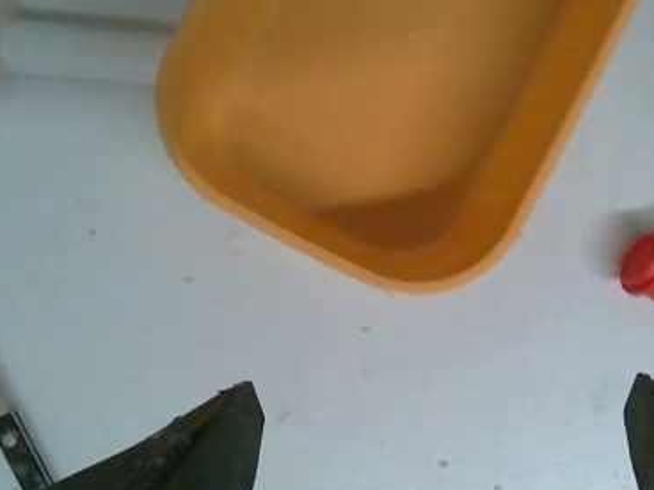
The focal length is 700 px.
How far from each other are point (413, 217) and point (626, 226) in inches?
4.50

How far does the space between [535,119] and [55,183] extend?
0.233m

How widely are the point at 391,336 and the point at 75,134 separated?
7.26 inches

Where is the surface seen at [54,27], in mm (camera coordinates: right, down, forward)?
(-126, -101, 343)

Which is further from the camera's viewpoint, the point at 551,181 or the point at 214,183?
the point at 551,181

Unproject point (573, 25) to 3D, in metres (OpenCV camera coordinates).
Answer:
(0.121, -0.108, 0.337)

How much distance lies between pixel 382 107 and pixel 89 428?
21.7 centimetres

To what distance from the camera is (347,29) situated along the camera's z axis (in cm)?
35.5

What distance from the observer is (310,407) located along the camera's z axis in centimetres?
35.3

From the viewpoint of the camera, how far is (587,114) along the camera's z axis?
35.6 cm

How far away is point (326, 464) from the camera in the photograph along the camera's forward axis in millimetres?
352

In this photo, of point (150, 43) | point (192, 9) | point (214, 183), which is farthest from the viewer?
point (150, 43)

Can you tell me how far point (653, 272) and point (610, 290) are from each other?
33 millimetres

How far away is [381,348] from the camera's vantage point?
0.354m

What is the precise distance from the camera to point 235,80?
0.352m

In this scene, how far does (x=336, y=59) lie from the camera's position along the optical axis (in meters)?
0.355

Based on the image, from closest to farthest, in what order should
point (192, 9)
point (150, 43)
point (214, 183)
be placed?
1. point (192, 9)
2. point (214, 183)
3. point (150, 43)

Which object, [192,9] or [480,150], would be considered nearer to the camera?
[192,9]

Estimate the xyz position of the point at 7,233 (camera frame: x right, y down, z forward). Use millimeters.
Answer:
(-153, -5, 353)

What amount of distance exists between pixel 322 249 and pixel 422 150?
0.091 m

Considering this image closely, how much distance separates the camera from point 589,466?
0.354 m

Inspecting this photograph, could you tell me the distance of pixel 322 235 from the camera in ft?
1.146
